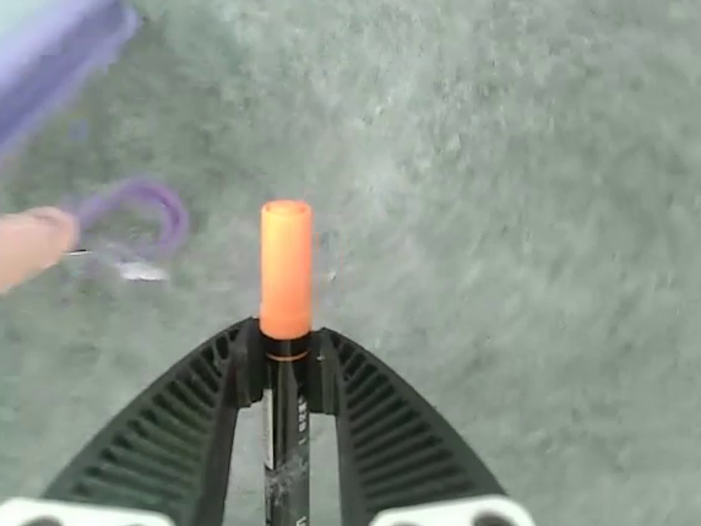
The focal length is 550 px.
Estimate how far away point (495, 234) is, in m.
0.253
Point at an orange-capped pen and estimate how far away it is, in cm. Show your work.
Location: (286, 265)
Edges: (285, 340), (287, 200)
Size in the image = √((287 - 285)² + (340 - 200)²) = 140 px
True size ≈ 3.2 cm
Distance from the camera = focal length × true size / size in the image = 550 × 3.2 / 140 = 12.6 cm
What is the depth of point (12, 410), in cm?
25.6
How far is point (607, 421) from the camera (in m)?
0.268
